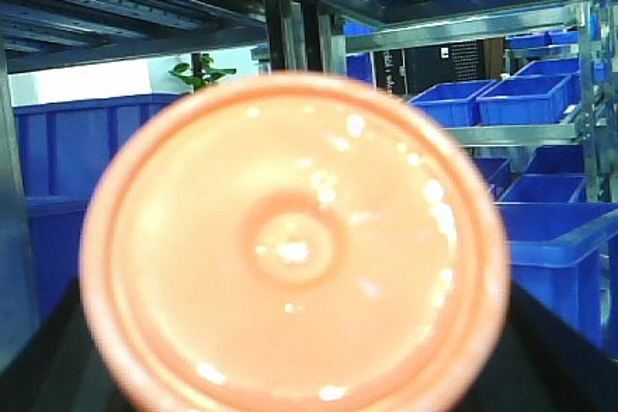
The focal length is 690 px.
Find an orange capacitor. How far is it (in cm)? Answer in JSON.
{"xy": [295, 259], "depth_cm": 8.3}
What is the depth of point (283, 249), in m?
0.083
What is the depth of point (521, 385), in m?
0.087
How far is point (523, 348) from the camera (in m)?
0.092
